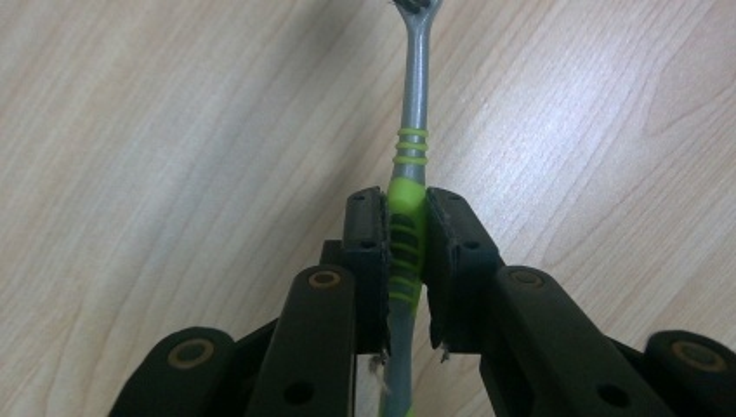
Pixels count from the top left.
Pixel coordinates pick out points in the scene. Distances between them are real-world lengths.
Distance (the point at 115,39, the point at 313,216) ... 93 mm.
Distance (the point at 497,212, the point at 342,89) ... 71 mm.
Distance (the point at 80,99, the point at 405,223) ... 125 mm.
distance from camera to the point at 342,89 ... 132 mm.
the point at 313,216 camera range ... 137 mm.
